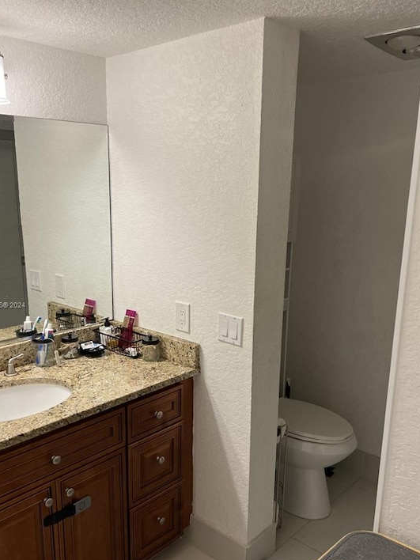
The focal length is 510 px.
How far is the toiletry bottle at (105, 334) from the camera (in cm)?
236.5
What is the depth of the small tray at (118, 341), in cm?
229.3
